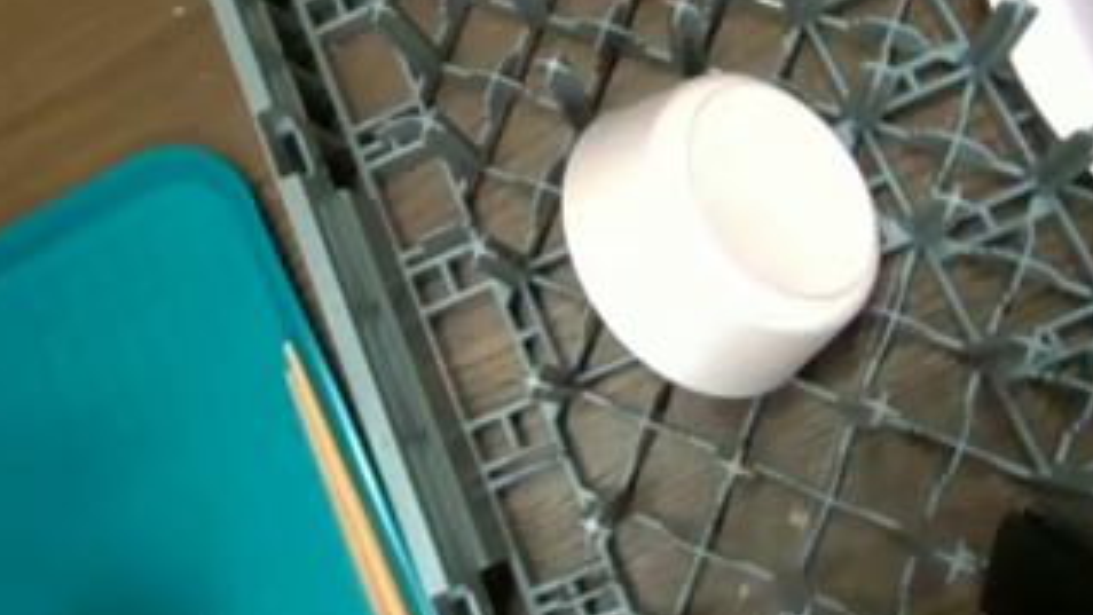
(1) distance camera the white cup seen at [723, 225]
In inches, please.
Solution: 14.4 in
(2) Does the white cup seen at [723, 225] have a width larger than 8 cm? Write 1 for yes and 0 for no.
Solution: 1
